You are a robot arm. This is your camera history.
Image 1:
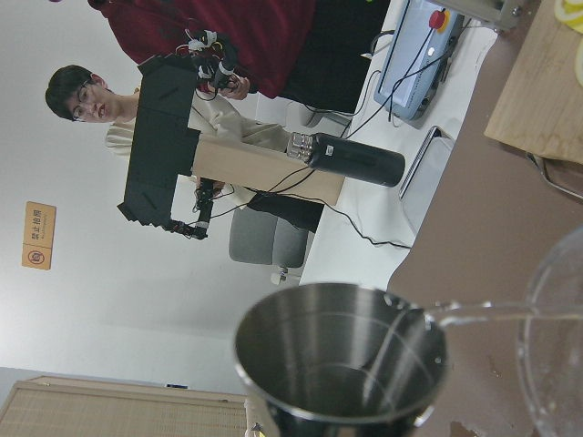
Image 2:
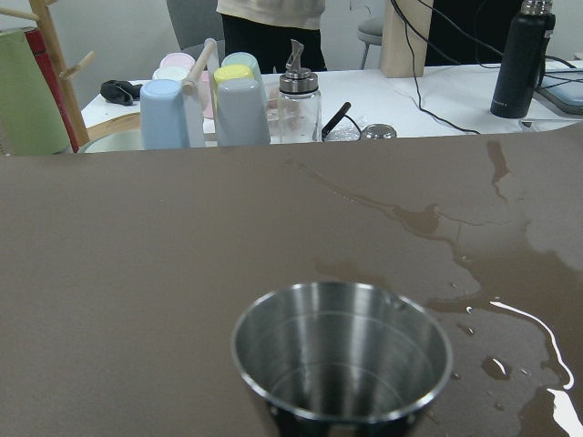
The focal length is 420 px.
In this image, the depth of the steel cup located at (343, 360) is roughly 22 centimetres.
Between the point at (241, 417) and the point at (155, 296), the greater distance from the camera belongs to the point at (155, 296).
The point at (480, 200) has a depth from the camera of 40 centimetres.
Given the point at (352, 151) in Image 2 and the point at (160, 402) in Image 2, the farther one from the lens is the point at (352, 151) in Image 2.
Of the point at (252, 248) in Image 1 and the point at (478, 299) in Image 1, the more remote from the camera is the point at (252, 248) in Image 1.
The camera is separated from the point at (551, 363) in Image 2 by 25 centimetres.
